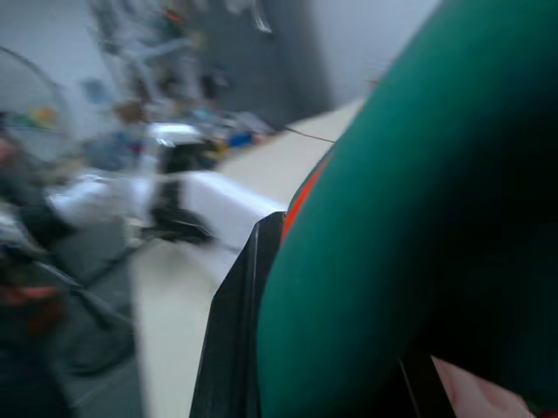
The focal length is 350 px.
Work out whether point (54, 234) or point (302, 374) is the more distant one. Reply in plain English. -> Point (54, 234), by depth.
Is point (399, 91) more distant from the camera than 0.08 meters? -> no
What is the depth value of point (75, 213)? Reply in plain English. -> That's 0.442 meters.
